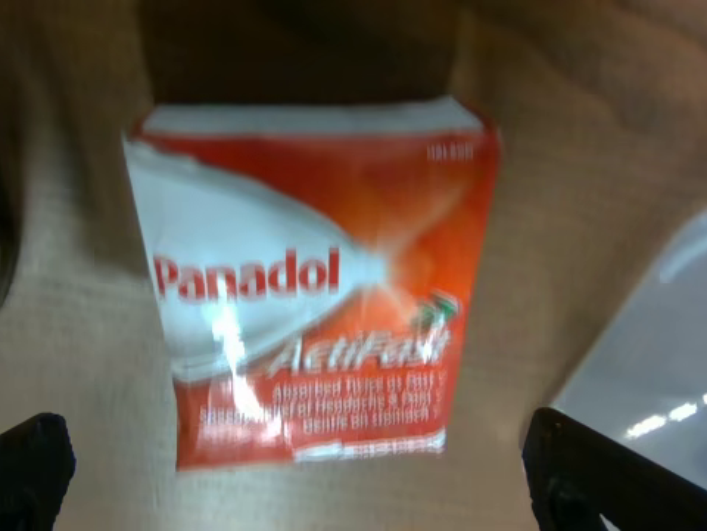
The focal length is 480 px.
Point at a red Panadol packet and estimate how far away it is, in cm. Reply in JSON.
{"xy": [314, 205], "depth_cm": 9.0}
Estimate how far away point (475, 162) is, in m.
0.092
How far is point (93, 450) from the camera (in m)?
0.154
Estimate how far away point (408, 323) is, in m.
0.104
